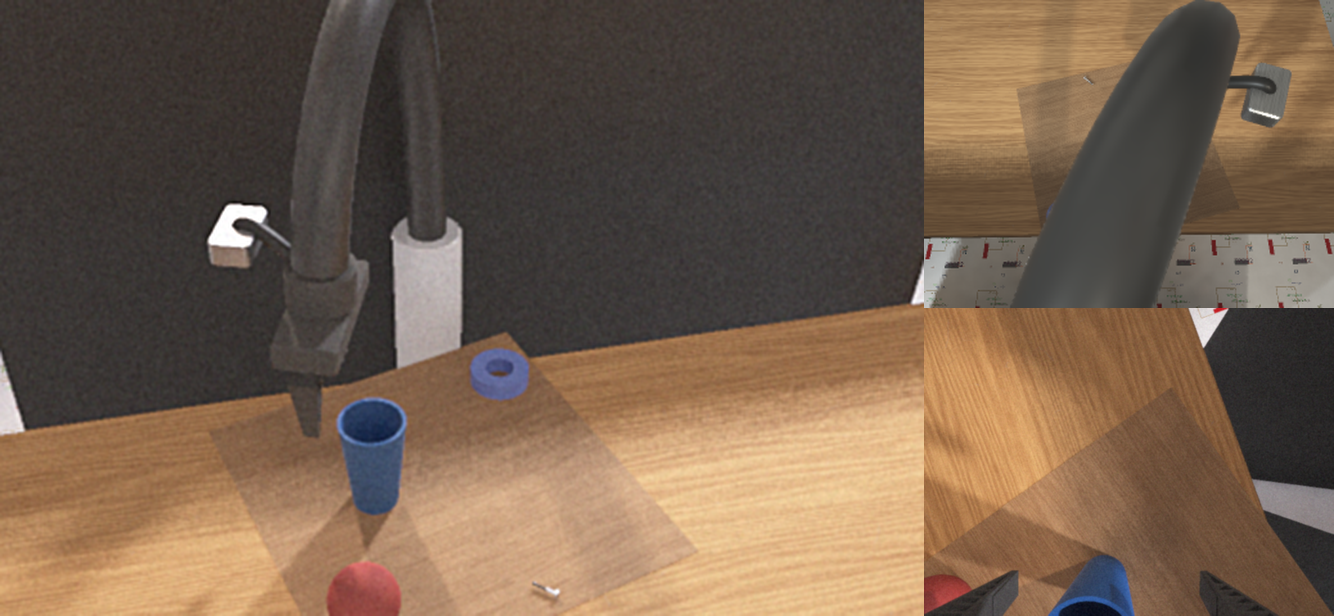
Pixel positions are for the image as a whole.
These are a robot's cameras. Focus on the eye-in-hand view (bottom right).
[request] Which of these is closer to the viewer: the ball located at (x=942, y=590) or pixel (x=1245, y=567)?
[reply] Closer: the ball located at (x=942, y=590)
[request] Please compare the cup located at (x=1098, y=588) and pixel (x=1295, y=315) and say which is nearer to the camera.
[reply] The cup located at (x=1098, y=588), by the look of it.
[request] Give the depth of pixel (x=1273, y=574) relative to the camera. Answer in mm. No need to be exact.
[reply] I'd say 275 millimeters.
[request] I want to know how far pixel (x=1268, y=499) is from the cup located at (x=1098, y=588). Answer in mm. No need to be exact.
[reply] Just about 687 millimeters.
